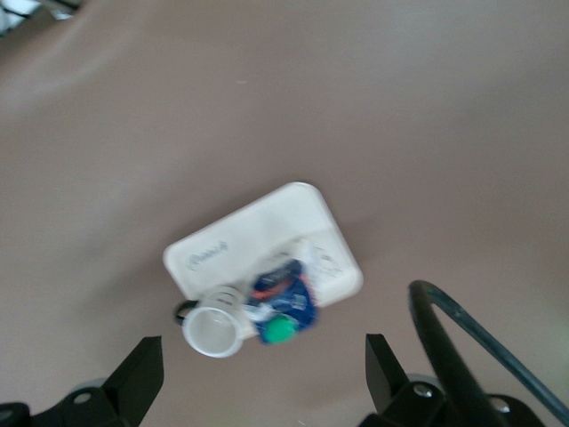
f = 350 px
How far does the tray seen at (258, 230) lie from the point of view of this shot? roughly 60.1 cm
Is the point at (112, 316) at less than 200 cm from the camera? yep
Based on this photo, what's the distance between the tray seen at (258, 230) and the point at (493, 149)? roughly 39.8 cm
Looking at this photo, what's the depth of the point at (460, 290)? roughly 59.5 cm
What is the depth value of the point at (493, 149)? roughly 52.5 cm
